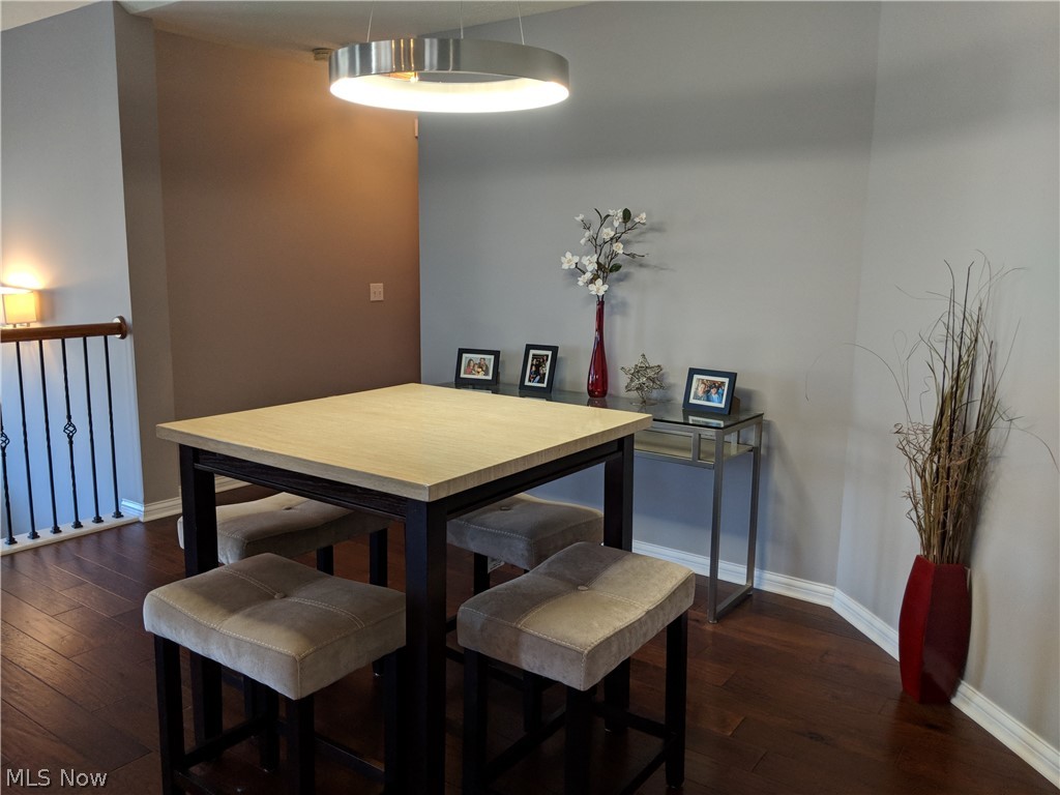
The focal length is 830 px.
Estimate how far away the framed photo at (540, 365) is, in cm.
378.3
